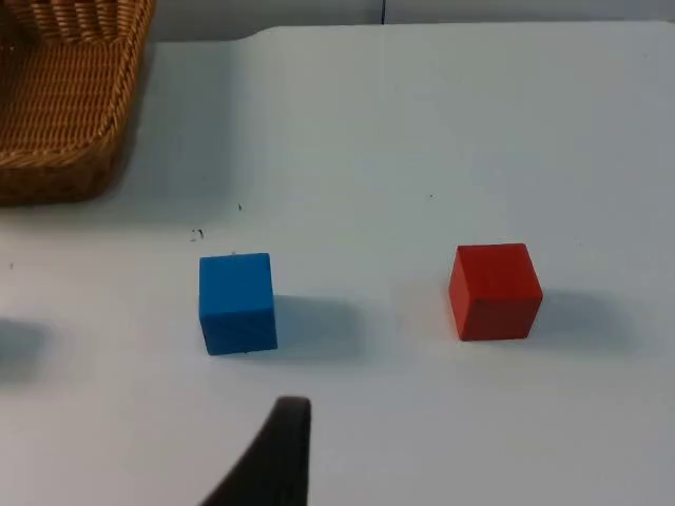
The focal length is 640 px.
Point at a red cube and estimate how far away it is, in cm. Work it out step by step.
Pixel: (495, 291)
Opposite edges: (493, 245), (497, 340)
Apparent size = √((497 - 493)² + (340 - 245)²) = 95 px
Physical size ≈ 6.9 cm
Distance from the camera = focal length × physical size / apparent size = 640 × 6.9 / 95 = 46.5 cm
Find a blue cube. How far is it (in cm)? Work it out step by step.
Pixel: (236, 302)
Opposite edges: (231, 255), (240, 352)
Apparent size = √((240 - 231)² + (352 - 255)²) = 97 px
Physical size ≈ 6.9 cm
Distance from the camera = focal length × physical size / apparent size = 640 × 6.9 / 97 = 45.5 cm
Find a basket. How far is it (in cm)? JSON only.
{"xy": [64, 116], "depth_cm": 62.8}
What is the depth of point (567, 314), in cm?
48.6
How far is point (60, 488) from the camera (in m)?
0.397
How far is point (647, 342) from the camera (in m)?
0.470
